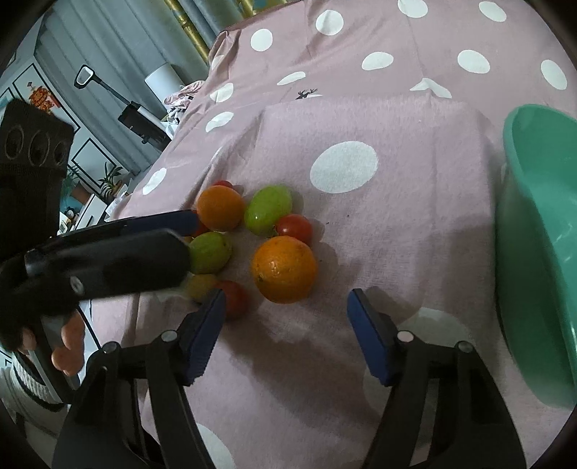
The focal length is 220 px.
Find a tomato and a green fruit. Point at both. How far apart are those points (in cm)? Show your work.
Tomato: pixel (293, 225), depth: about 15.6 cm
Green fruit: pixel (271, 202), depth: about 17.0 cm
Difference across the image: about 2.5 cm
Depth difference = 17.0 - 15.6 = 1.4 cm
Straight-line distance = sqrt(difference across the image^2 + depth difference^2) = sqrt(2.5^2 + 1.4^2) = 2.9 cm
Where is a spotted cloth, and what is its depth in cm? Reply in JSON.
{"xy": [375, 108], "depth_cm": 20.3}
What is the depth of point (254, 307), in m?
0.158
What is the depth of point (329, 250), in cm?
16.0
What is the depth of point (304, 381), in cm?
10.4
